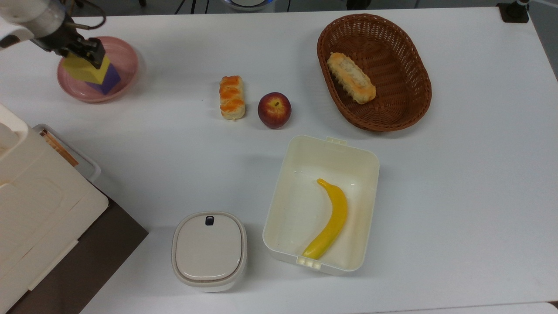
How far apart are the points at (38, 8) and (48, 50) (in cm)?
20.6
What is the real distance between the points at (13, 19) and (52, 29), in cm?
5.8
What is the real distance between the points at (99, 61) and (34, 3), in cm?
19.7
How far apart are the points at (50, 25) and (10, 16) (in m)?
0.058
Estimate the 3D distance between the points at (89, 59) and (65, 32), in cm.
10.4
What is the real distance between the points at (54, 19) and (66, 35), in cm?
5.5
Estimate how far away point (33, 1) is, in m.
0.585
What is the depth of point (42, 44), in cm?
68.8
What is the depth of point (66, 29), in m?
0.684
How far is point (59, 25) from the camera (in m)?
0.667
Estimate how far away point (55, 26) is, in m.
0.646
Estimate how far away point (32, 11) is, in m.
0.593
